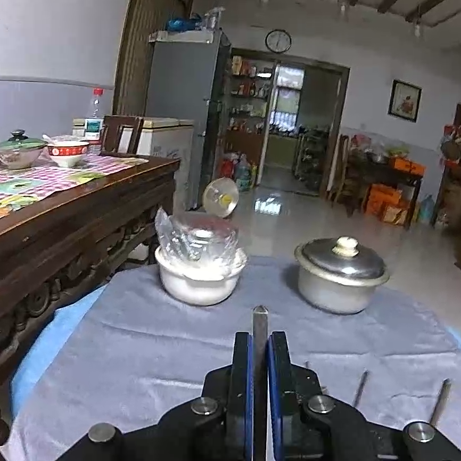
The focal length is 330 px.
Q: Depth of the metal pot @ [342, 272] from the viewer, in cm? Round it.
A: Roughly 64 centimeters.
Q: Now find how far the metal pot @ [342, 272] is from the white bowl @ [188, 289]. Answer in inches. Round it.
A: Roughly 12 inches.
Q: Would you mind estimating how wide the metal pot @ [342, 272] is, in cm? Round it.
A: Roughly 20 centimeters.
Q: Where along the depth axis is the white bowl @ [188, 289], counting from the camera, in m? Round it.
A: Roughly 0.60 meters.
